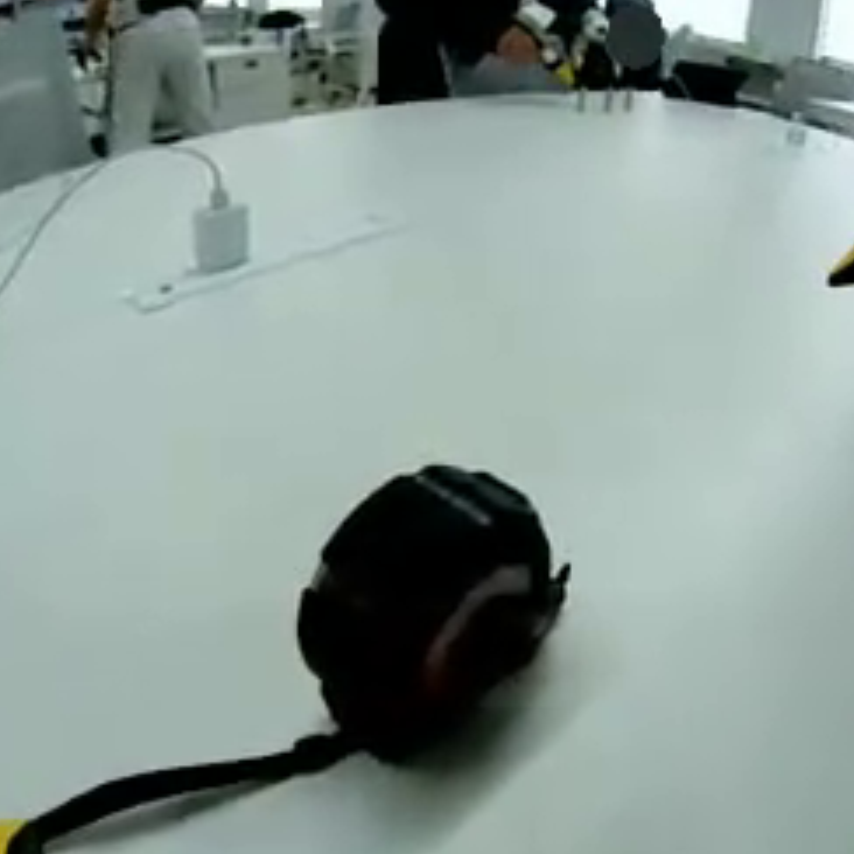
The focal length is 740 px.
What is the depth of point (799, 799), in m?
0.232
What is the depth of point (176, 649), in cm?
26.7
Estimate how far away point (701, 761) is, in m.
0.245
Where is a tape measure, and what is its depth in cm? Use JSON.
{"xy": [428, 607], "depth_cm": 20.2}
